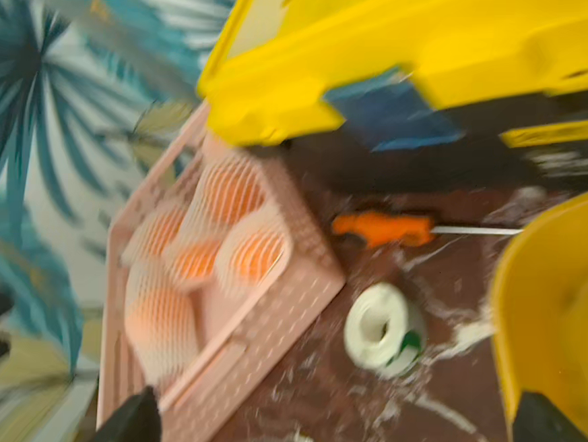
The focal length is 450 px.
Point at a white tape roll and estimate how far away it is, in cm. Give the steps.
Pixel: (385, 324)
Opposite edges: (354, 304), (413, 363)
Span in pixels = sqrt((413 - 354)^2 + (363 - 304)^2) = 83 px
True span: about 5.7 cm
Depth = focal length * true span / span in pixels = 450 * 5.7 / 83 = 30.9 cm
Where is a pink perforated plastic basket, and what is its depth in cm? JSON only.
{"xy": [250, 329], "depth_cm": 37.0}
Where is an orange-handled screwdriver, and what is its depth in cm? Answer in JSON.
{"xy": [385, 228], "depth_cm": 37.0}
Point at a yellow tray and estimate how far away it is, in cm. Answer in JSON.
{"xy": [582, 282], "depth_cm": 26.3}
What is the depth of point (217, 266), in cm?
46.5
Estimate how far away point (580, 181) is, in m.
0.282
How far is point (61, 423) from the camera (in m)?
0.658
